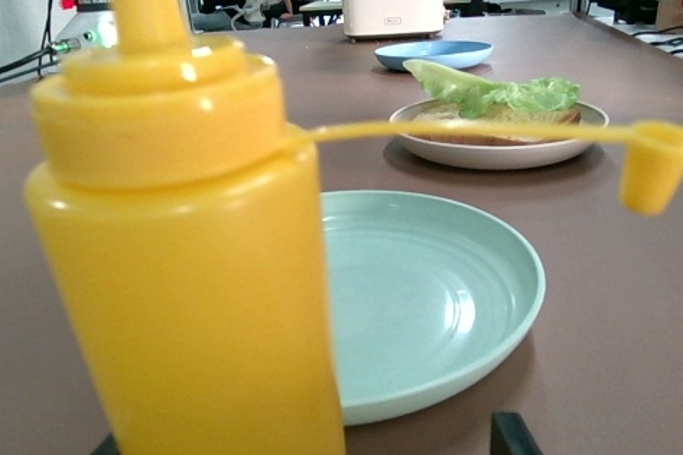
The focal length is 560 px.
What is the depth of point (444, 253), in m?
0.319
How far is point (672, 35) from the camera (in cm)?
112.3
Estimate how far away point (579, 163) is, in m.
0.472
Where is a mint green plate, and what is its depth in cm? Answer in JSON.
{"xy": [438, 285], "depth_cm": 29.5}
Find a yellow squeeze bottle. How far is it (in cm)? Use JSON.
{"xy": [173, 194], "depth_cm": 8.1}
